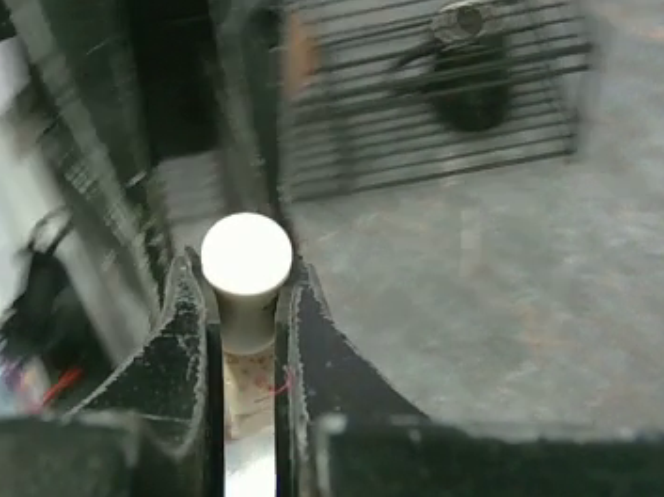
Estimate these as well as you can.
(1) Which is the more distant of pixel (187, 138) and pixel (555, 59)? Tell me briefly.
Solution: Of the two, pixel (187, 138) and pixel (555, 59), the farther is pixel (555, 59).
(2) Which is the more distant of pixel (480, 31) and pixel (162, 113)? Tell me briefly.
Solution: Of the two, pixel (480, 31) and pixel (162, 113), the farther is pixel (480, 31).
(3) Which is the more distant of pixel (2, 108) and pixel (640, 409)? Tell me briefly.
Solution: Of the two, pixel (2, 108) and pixel (640, 409), the farther is pixel (2, 108).
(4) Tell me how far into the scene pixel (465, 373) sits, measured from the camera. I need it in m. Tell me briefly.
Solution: Pixel (465, 373) has a depth from the camera of 0.635m.
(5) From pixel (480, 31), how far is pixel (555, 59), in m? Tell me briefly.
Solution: The segment joining pixel (480, 31) and pixel (555, 59) has a length of 0.153m.
